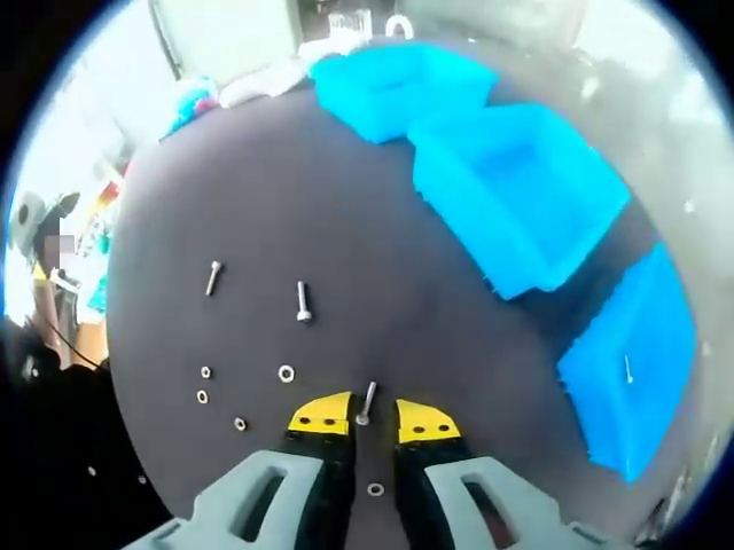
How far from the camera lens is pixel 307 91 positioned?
227 millimetres

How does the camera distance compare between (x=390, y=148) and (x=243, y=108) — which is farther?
(x=243, y=108)

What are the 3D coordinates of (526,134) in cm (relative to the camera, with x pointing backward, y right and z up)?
(-16.6, 13.7, 13.9)

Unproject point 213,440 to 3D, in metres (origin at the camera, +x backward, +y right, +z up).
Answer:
(-0.109, -0.112, -0.106)

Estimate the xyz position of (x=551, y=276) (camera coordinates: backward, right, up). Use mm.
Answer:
(-92, 78, 3)

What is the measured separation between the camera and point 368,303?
0.458 feet

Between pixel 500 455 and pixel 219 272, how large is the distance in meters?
0.224

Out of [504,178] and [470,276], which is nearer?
[470,276]

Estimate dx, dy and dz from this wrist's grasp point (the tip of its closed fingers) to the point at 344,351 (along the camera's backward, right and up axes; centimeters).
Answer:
(-0.3, -3.1, 1.8)

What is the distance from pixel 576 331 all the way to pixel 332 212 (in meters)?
0.195

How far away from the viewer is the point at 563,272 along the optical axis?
0.092 metres

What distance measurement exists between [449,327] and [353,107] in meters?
0.186

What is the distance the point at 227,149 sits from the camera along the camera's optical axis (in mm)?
194

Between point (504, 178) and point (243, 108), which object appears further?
point (243, 108)

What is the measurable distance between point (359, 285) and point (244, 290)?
7.7 cm

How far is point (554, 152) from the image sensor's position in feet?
0.534

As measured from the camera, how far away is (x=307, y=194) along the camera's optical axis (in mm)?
167

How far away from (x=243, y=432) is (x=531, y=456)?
0.184 m

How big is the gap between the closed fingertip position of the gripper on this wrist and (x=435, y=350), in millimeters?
26

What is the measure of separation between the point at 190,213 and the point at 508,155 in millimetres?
297

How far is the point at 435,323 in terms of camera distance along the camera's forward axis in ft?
0.444

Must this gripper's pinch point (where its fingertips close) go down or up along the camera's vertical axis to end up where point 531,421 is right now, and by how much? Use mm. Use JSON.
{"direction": "down", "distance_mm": 31}

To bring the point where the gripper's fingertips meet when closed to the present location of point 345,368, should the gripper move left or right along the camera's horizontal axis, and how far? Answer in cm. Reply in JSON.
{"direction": "left", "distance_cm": 3.0}

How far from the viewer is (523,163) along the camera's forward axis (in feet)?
0.589

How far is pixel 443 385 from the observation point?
124mm

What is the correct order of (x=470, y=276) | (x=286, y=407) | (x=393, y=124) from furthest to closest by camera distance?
(x=393, y=124), (x=470, y=276), (x=286, y=407)

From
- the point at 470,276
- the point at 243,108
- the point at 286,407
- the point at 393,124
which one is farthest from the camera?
the point at 243,108
